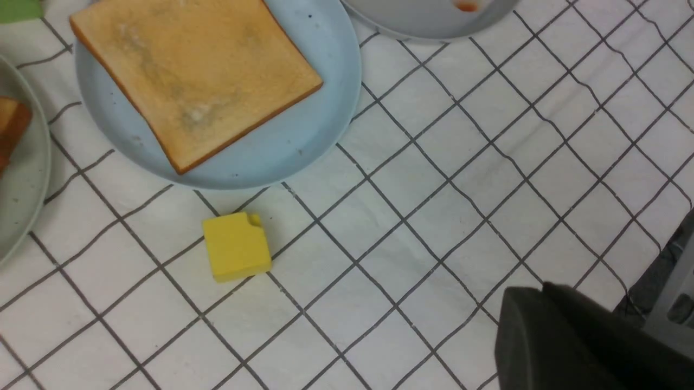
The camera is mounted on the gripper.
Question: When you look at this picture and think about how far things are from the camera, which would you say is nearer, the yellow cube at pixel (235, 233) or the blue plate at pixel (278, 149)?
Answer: The yellow cube sits closer.

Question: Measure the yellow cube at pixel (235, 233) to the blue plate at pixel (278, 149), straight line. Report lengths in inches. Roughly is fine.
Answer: 3 inches or so.

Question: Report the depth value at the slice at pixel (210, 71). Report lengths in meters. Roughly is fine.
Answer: About 0.32 meters from the camera.

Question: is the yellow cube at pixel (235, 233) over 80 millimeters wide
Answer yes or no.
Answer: no

